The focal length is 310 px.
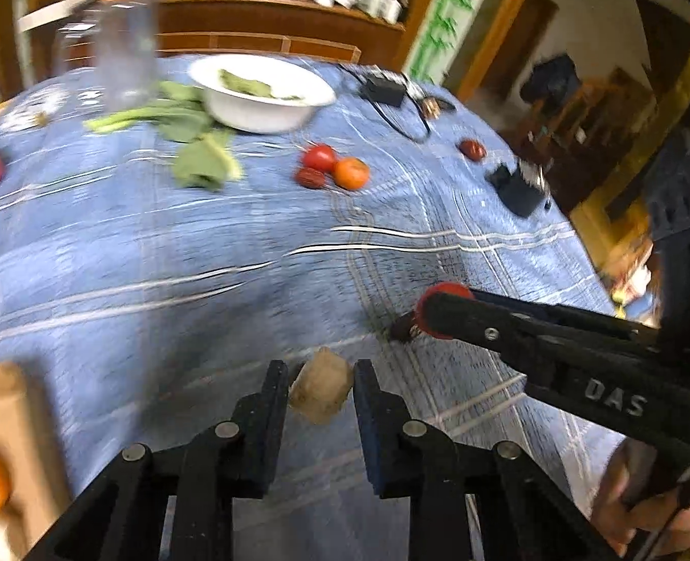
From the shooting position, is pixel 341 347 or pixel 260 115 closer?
pixel 341 347

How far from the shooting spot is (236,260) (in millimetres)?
209

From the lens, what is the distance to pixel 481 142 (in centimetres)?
45.4

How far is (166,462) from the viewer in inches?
2.45

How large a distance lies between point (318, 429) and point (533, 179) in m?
0.38

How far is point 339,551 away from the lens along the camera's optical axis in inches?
5.05

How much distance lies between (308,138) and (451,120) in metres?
0.31

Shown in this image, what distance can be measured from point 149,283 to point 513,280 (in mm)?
326

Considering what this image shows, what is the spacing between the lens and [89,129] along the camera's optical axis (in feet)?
0.77

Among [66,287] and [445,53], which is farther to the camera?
[445,53]

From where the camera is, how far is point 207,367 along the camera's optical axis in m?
0.17

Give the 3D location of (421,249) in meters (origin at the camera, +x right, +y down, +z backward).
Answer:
(0.068, -0.027, -0.272)

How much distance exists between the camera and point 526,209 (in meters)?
0.36

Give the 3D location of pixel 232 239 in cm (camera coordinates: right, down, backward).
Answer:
(-8.2, -3.0, -21.7)

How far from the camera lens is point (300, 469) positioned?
0.495 ft

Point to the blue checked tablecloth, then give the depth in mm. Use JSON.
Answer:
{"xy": [169, 260], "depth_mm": 192}

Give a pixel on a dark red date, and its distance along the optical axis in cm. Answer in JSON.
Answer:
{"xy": [472, 150], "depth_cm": 40.0}

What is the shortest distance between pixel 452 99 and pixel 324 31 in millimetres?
408

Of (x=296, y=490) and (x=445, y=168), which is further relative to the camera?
(x=445, y=168)
